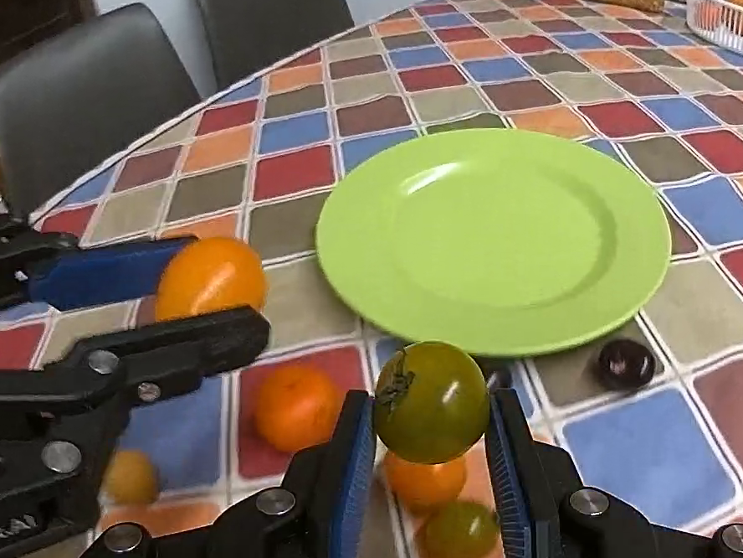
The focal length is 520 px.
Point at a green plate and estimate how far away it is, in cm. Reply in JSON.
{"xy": [480, 241], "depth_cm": 31.5}
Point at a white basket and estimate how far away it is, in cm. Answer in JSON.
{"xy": [740, 29], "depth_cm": 61.3}
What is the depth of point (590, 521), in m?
0.070
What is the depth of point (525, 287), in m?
0.283
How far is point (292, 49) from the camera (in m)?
1.041
